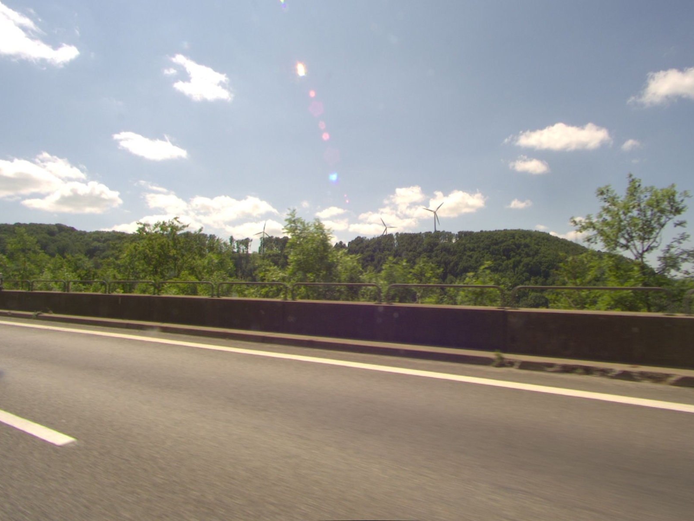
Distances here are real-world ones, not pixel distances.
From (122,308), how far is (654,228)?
21363 mm

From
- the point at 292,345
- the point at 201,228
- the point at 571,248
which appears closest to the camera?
the point at 292,345

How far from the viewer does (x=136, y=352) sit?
8.44 meters

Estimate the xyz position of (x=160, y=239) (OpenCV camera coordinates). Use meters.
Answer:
(-12.12, -1.32, 28.42)

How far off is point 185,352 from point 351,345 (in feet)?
10.6

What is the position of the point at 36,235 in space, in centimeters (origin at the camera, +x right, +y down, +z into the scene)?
(-1924, -147, 2736)

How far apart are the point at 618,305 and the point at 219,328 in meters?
14.2

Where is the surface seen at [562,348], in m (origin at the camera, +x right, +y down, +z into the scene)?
(3.51, 1.38, 6.75)

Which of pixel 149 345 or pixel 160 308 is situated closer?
pixel 149 345

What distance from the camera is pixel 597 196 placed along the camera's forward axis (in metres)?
18.8

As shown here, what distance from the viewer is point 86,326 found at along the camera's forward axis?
41.2ft

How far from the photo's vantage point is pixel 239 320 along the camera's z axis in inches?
417

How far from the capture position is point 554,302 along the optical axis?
20.7 metres

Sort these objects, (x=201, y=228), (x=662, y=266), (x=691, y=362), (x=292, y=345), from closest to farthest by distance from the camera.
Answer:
(x=691, y=362) < (x=292, y=345) < (x=662, y=266) < (x=201, y=228)

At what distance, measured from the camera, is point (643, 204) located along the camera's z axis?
18.5 metres

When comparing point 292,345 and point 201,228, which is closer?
point 292,345

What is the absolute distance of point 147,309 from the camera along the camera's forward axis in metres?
12.6

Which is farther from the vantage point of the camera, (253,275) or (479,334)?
(253,275)

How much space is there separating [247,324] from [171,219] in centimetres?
2224

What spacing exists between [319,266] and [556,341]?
10228 mm

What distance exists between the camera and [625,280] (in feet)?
57.4

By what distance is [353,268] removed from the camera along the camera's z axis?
14687 millimetres

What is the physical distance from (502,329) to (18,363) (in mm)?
8226
